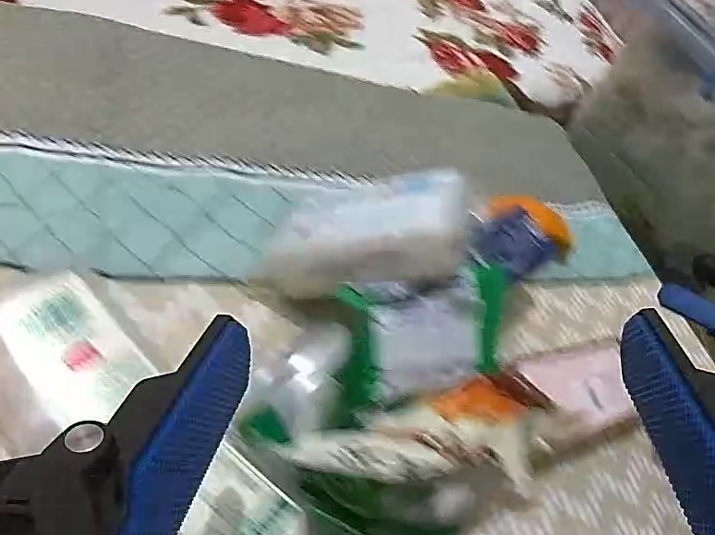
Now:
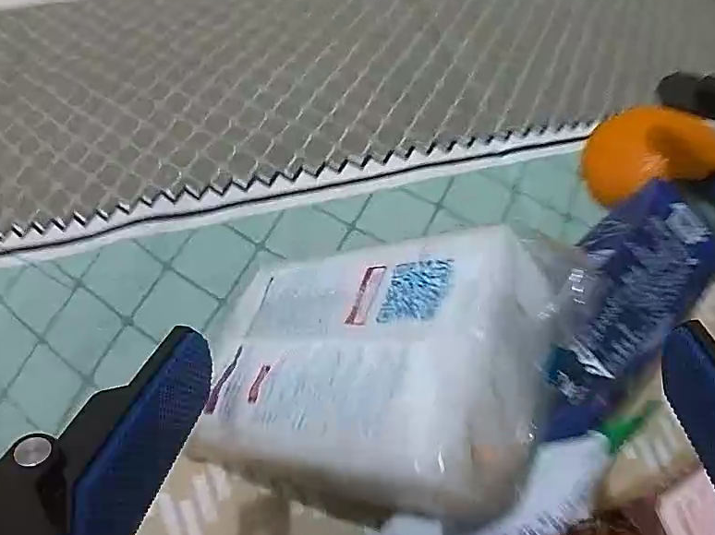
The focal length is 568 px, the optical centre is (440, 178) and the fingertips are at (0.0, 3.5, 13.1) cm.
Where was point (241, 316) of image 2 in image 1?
[285, 229]
